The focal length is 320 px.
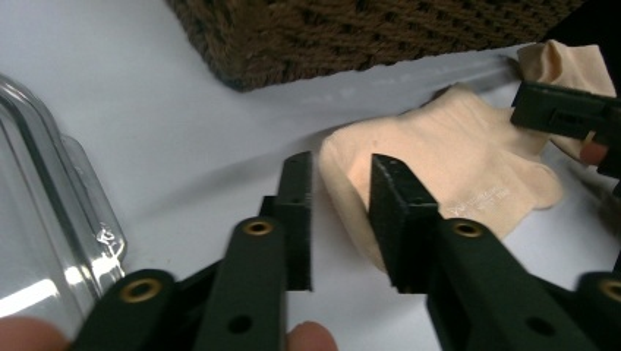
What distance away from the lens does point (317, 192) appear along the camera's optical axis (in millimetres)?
119

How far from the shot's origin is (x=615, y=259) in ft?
0.661

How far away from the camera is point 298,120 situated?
14.5 cm

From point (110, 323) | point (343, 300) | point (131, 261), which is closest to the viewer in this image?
point (110, 323)

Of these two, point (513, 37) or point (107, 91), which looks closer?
point (107, 91)

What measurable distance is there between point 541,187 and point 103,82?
9.16 inches

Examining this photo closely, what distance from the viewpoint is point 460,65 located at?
0.796ft

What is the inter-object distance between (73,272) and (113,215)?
0.059 ft

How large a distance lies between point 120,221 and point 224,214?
0.031 meters

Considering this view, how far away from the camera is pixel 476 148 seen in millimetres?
186

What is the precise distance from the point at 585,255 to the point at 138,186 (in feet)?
0.791

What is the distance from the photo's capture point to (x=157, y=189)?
104 millimetres

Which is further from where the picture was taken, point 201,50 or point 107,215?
point 201,50

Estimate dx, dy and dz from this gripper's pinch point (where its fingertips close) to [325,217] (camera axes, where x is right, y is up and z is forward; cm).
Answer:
(-0.4, -1.4, 1.0)

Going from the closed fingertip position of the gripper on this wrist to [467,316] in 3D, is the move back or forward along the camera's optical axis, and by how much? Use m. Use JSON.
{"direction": "back", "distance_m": 0.057}

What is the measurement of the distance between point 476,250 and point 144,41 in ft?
0.461

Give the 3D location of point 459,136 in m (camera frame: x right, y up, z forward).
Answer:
(0.087, 0.023, 0.185)

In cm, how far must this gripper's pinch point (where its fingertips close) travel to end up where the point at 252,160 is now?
3.6

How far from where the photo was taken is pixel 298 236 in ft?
0.243

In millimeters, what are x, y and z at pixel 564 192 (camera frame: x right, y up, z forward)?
(175, -11, 216)

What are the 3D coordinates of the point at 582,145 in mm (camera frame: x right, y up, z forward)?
(199, 22, 231)

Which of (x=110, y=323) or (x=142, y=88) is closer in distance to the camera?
(x=110, y=323)

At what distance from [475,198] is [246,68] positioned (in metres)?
0.128

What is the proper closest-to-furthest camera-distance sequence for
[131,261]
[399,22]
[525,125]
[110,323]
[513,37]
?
[110,323]
[131,261]
[399,22]
[525,125]
[513,37]

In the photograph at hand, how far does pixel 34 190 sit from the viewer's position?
0.086m

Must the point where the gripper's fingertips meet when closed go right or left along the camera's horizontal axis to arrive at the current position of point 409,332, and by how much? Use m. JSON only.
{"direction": "right", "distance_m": 0.027}

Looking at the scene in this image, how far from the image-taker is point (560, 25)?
1.152 feet
